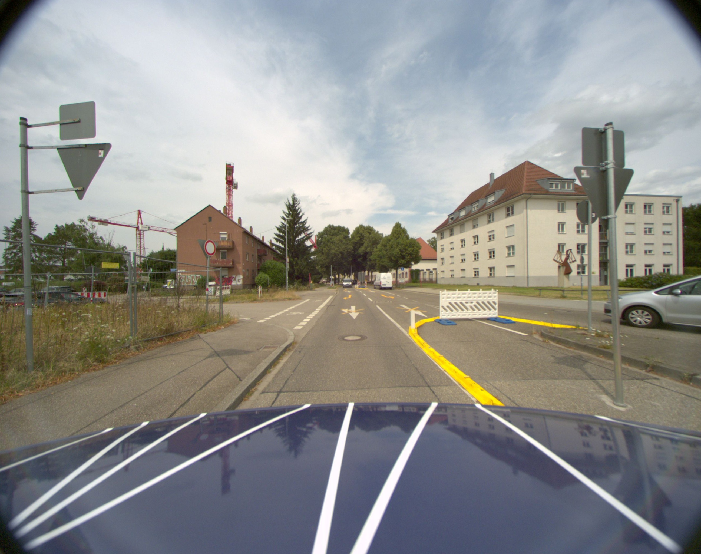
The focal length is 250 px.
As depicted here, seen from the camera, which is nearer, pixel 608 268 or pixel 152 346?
pixel 152 346

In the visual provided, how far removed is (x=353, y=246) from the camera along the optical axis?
61830 millimetres

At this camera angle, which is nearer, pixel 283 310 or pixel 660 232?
pixel 283 310

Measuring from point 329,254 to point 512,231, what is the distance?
38.5m

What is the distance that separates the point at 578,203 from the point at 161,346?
46.4 meters

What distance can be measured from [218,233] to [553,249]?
152ft

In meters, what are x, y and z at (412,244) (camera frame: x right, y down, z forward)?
(9.97, -5.71, 40.57)

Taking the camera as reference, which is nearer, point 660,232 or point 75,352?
point 75,352

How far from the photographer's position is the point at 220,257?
122 feet

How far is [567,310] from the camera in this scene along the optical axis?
39.8 feet

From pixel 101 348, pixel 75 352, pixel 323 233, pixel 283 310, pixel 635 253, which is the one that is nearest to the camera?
pixel 75 352

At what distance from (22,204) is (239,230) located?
37199 mm

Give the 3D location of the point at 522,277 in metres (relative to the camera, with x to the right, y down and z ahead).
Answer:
(21.74, -0.30, 31.36)

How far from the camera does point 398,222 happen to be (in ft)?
139

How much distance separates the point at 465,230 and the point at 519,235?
12.6 m

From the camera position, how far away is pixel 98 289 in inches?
1248

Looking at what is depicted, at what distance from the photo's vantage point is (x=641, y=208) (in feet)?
108

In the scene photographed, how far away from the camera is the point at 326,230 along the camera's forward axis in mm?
72078

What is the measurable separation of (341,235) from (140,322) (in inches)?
2639

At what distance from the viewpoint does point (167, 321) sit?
19.7 ft

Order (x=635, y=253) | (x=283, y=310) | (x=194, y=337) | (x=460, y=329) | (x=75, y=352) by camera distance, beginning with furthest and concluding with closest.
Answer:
(x=635, y=253) > (x=283, y=310) > (x=460, y=329) > (x=194, y=337) > (x=75, y=352)

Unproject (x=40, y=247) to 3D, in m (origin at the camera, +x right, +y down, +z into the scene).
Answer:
(-75.85, -7.89, 59.98)

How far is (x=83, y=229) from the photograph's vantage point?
44.5 meters
